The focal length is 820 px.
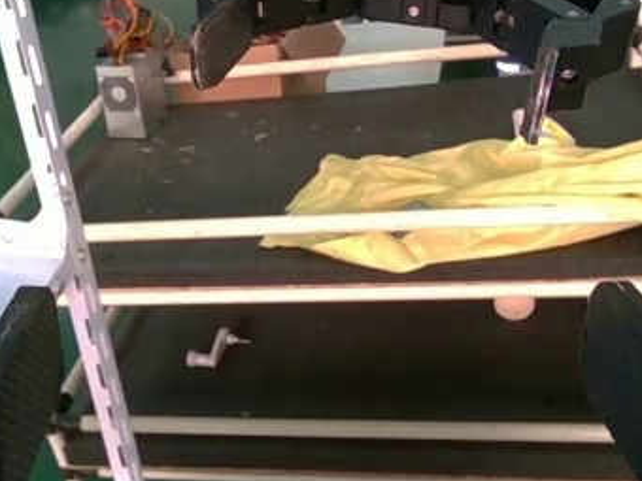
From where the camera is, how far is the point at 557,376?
1433mm

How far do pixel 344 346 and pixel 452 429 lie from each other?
11.00 inches

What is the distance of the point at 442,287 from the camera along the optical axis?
3.588 feet

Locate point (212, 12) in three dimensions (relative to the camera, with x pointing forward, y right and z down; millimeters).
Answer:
(287, -38, -80)

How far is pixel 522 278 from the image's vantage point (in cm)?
108.3

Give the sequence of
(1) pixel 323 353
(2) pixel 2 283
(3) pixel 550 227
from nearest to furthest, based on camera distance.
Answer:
(2) pixel 2 283
(3) pixel 550 227
(1) pixel 323 353

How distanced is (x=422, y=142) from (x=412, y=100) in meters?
0.222

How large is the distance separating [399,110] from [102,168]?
23.17 inches

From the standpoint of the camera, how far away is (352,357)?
1489 mm

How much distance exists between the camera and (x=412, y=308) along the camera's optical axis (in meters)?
1.619

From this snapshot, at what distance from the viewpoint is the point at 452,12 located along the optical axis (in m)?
0.322

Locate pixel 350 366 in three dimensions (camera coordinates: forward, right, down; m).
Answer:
(1.461, 0.050, 0.225)

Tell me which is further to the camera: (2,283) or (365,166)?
(365,166)

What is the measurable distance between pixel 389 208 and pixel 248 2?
0.907 meters

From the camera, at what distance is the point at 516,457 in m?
1.320

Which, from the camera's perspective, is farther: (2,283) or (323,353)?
(323,353)

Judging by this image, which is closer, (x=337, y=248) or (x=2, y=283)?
(x=2, y=283)

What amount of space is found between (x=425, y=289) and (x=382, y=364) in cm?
40.1

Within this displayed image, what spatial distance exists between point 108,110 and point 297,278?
688 millimetres

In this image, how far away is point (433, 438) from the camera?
1343 millimetres

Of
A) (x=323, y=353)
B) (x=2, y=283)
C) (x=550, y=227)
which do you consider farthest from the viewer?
(x=323, y=353)

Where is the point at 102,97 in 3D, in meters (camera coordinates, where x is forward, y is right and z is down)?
(1.606, -0.431, -0.282)

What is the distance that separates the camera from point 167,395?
55.40 inches
